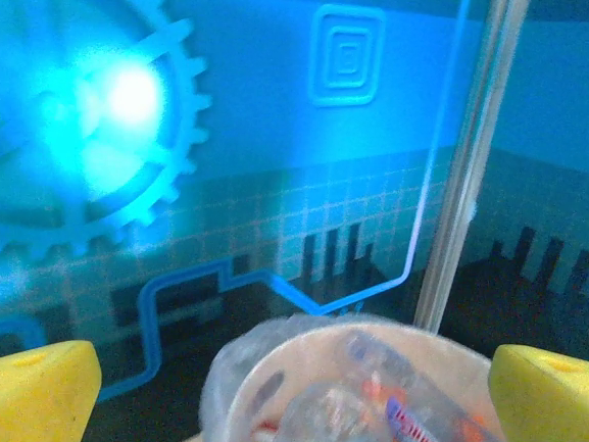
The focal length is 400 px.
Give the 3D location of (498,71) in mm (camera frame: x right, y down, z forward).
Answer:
(312, -228, 606)

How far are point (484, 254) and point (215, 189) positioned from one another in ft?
1.672

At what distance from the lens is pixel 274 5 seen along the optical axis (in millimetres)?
410

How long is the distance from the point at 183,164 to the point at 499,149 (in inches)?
20.16

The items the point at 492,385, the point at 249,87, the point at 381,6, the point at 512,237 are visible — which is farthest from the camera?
the point at 512,237

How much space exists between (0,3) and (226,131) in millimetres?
216

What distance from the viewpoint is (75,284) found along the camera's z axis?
407 millimetres

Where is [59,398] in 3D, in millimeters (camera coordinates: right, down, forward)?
(-48, 36, 80)

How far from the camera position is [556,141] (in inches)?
22.81

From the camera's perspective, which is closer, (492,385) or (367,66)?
(492,385)

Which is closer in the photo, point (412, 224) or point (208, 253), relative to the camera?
point (208, 253)

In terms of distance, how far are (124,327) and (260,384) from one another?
0.204m

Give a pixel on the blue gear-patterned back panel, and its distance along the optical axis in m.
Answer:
[83, 106], 0.349 m

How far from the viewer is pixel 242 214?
49.2 centimetres

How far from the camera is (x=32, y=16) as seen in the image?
1.000 feet

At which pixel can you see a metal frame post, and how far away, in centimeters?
(471, 157), 66.5 centimeters

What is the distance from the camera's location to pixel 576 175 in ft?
1.863

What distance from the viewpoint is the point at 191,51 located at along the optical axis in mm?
383

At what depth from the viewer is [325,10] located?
444mm
